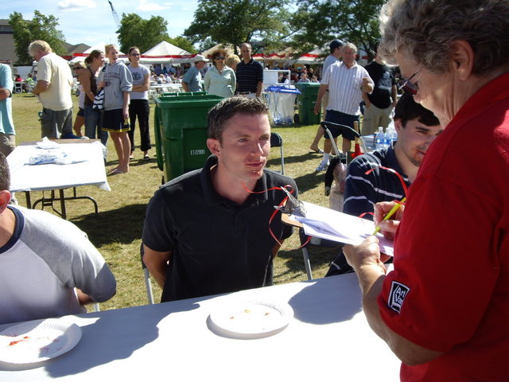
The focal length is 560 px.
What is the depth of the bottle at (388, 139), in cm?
466.8
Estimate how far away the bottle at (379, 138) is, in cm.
491.4
